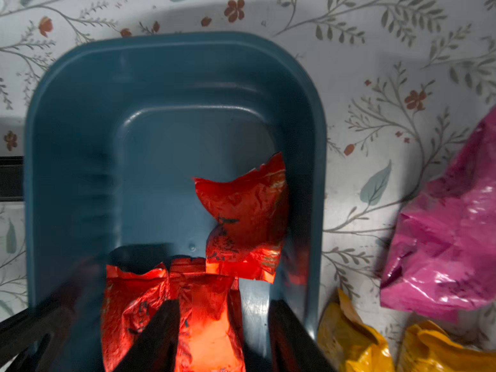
Pointing the fingers straight at the red sachet located at (x=247, y=203) calls for a shift of 1.0 centimetres right and 2.8 centimetres up.
Depth-wise, along the approach, the red sachet located at (x=247, y=203) lies in front of the fingers by 4.1 centimetres.
